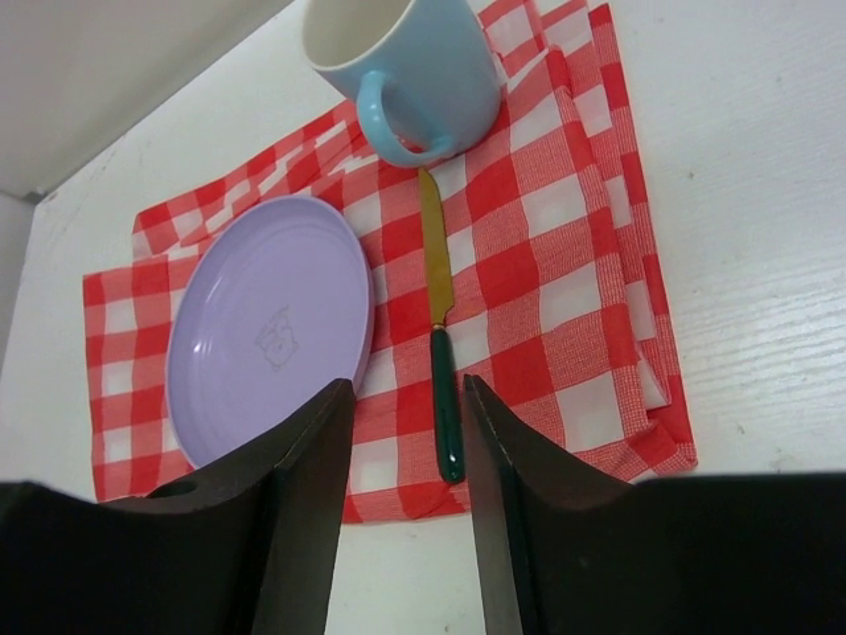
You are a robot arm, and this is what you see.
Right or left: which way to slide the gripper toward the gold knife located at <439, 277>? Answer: For the gold knife located at <439, 277>, it's right.
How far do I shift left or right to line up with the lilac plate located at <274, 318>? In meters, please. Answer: Estimate: 0.102 meters left.
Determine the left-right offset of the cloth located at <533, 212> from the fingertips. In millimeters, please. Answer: Just about 62 millimeters right.
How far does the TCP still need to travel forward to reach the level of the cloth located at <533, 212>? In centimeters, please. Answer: It's 13.7 centimeters.
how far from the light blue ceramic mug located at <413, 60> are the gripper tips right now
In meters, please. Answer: 0.171 meters, roughly.
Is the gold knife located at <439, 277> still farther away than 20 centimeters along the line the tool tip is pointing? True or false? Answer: False.
